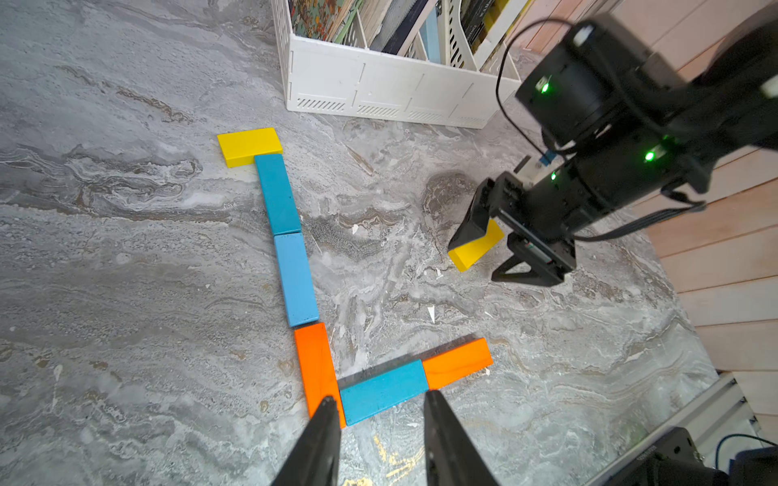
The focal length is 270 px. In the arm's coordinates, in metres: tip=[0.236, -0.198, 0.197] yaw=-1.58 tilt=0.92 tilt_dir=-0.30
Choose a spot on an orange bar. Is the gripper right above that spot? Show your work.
Orange bar: pixel (317, 368)
Going straight down, the gripper lands at: (315, 383)
Error right in the picture ≈ 0.000 m
Error up in the picture ≈ 0.011 m
Picture right, in the arm's axes = (cos(yaw), sin(yaw)) = (cos(-1.58), sin(-1.58)) = (-0.009, -1.000)
Picture up, in the arm's axes = (-sin(yaw), cos(yaw)) = (1.000, -0.009)
Move = error right · picture right + error up · picture up = 0.000 · (-0.009, -1.000) + 0.011 · (1.000, -0.009) = (0.011, 0.000) m
Target = tip + move = (0.236, -0.198) + (0.011, 0.000) = (0.247, -0.198) m
Distance to move = √(0.011² + 0.000²) = 0.011 m
Lined up (within 0.02 m)? 0.011 < 0.02, so yes
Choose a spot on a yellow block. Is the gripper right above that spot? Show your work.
Yellow block: pixel (241, 146)
Going straight down, the gripper lands at: (315, 383)
Error right in the picture ≈ -0.099 m
Error up in the picture ≈ 0.217 m
Picture right, in the arm's axes = (cos(yaw), sin(yaw)) = (cos(-1.58), sin(-1.58)) = (-0.009, -1.000)
Picture up, in the arm's axes = (-sin(yaw), cos(yaw)) = (1.000, -0.009)
Move = error right · picture right + error up · picture up = -0.099 · (-0.009, -1.000) + 0.217 · (1.000, -0.009) = (0.218, 0.097) m
Target = tip + move = (0.236, -0.198) + (0.218, 0.097) = (0.454, -0.101) m
Distance to move = √(0.218² + 0.097²) = 0.239 m
Lined up (within 0.02 m)? 0.239 ≥ 0.02, so no
